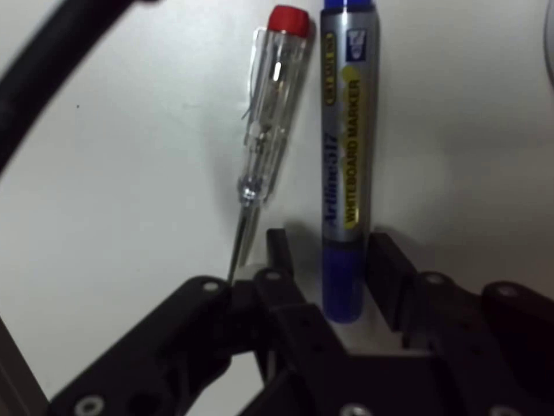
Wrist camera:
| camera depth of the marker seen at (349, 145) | 15.5 centimetres |
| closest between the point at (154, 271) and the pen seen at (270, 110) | The pen seen at (270, 110) |
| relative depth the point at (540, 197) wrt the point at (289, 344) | 8.8 centimetres |
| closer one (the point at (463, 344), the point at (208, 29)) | The point at (463, 344) |
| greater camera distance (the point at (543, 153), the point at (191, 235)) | The point at (191, 235) |
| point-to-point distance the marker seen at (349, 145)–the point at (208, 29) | 7.4 centimetres |
